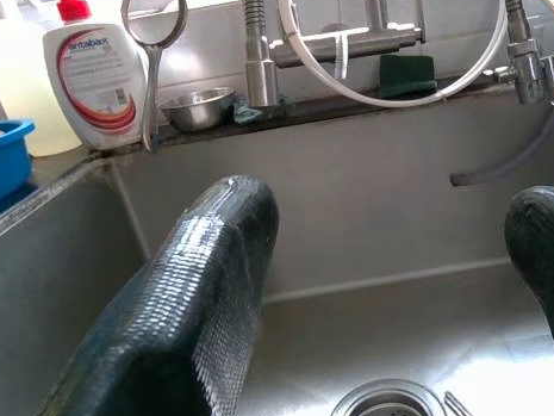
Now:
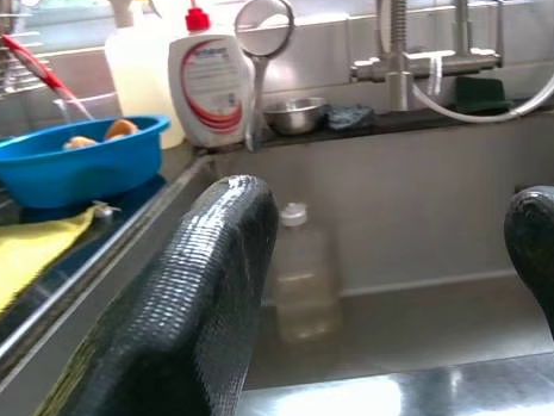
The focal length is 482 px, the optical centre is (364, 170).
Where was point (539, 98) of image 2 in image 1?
[468, 76]
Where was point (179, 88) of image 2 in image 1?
[59, 86]
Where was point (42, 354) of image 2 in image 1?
out of view
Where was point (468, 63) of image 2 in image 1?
[383, 40]
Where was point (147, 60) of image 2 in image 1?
[23, 56]
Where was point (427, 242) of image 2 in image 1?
[358, 241]
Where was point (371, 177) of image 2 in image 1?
[287, 173]
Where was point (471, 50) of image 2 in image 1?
[387, 25]
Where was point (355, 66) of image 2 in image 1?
hidden
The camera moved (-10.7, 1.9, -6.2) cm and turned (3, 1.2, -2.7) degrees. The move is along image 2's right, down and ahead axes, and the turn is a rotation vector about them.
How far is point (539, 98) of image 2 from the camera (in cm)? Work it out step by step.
Match in image 1: (468, 76)
Lens distortion: small
Corrected for the turn = (468, 76) rotated by (-3, -1.2, 2.7) degrees = (460, 107)
Shift in x = 460 - 539 = -79 px
Pixels from centre = 460 - 364 = 96 px
Depth = (focal length * move right - pixels from centre * move ahead) / shift = (482 * (-10.7) - 96 * (-6.2)) / (-79) = (-5157.4 - (-595.2)) / (-79) = -4562.2 / (-79) = 57.7 cm
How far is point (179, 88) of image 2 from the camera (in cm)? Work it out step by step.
Match in image 1: (59, 86)
Lens distortion: small
Corrected for the turn = (59, 86) rotated by (-3, -1.2, 2.7) degrees = (51, 96)
Shift in x = 51 - 179 = -128 px
Pixels from centre = 51 - 364 = -313 px
Depth = (focal length * move right - pixels from centre * move ahead) / shift = (482 * (-10.7) - (-313) * (-6.2)) / (-128) = (-5157.4 - 1940.6) / (-128) = -7098 / (-128) = 55.5 cm
